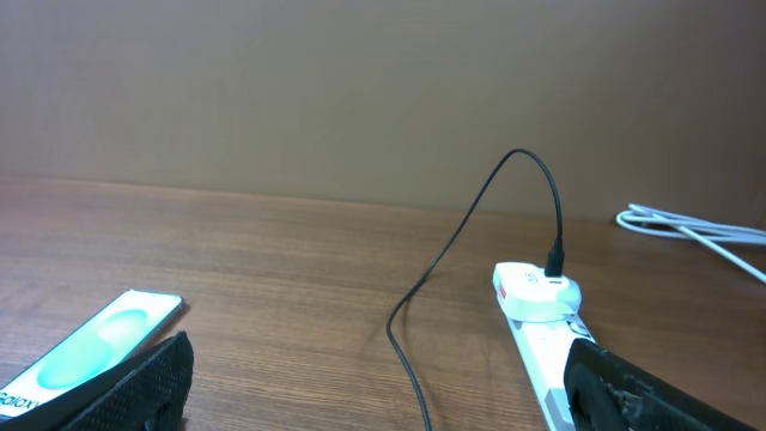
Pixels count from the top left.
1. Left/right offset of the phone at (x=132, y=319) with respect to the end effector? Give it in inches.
Left 9.2 in.
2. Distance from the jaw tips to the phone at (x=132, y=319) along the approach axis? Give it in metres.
~0.215 m.
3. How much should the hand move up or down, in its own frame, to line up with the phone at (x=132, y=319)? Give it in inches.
Down 6.6 in.
